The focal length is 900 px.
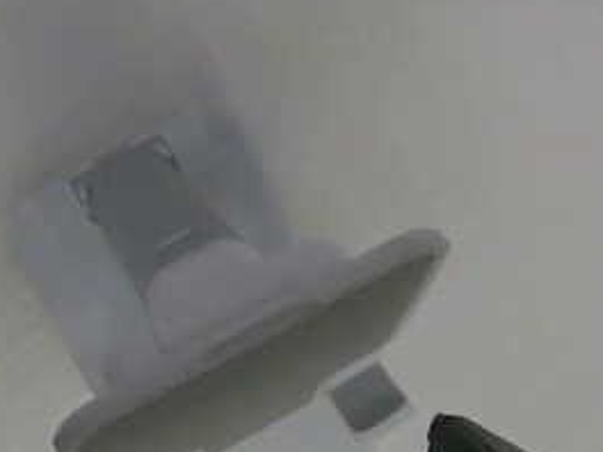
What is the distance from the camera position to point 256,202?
0.801 ft

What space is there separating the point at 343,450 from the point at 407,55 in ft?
0.358

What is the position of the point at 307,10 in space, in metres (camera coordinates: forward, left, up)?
(0.243, -0.001, 0.055)

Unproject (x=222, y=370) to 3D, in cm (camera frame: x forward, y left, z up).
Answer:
(13.0, 1.2, -2.1)

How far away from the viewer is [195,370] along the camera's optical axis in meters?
0.125

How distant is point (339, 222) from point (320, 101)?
0.033 m

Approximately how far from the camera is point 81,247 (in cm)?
23.0

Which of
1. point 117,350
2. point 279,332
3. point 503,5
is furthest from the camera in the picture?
point 503,5

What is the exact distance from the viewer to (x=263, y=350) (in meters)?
0.132

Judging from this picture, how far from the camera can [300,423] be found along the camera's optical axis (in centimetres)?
24.1

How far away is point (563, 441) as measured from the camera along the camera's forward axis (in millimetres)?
279

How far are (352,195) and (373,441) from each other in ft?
0.226

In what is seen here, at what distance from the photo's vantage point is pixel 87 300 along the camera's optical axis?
23.1 cm

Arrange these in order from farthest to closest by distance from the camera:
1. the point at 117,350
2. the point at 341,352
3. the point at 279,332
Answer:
the point at 117,350, the point at 341,352, the point at 279,332

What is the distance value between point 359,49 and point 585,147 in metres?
0.073

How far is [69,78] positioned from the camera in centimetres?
22.8

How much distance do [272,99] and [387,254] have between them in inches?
4.58

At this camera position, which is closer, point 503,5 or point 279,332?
point 279,332

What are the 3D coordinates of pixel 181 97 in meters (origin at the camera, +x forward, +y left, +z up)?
(0.236, 0.032, 0.033)

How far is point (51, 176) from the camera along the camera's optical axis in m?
0.229

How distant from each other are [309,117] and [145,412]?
13.4 cm

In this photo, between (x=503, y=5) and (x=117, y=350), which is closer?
(x=117, y=350)
